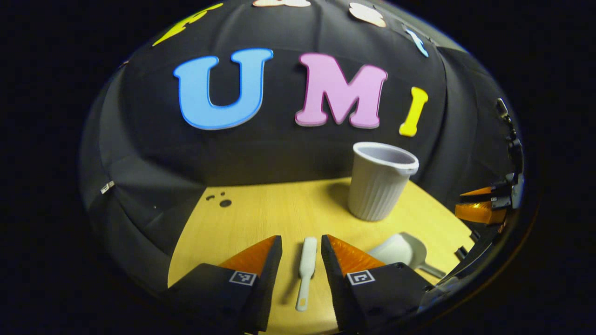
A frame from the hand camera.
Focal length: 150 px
Q1. In this image, which is closer: the bin seen at (379, 181) or the surface at (257, 125)? Answer in a sentence.
A1. That's the bin seen at (379, 181).

Q2. Which has more distance from the camera: the yellow wooden desktop seen at (260, 223) or the surface at (299, 158)? Answer in a sentence.
A2. That's the surface at (299, 158).

Q3. I'd like the distance from the camera to the surface at (309, 204). Answer in a sentence.
A3. The surface at (309, 204) sits about 0.526 metres away.

Q4. Camera distance of the surface at (361, 162)? Tell me briefly.
A4. Somewhere near 0.374 metres.

Q5. Let me know how far beyond the surface at (309, 122) the surface at (249, 201) sits along the viewing direction. Answer in a sentence.
A5. My estimate is 0.080 metres.

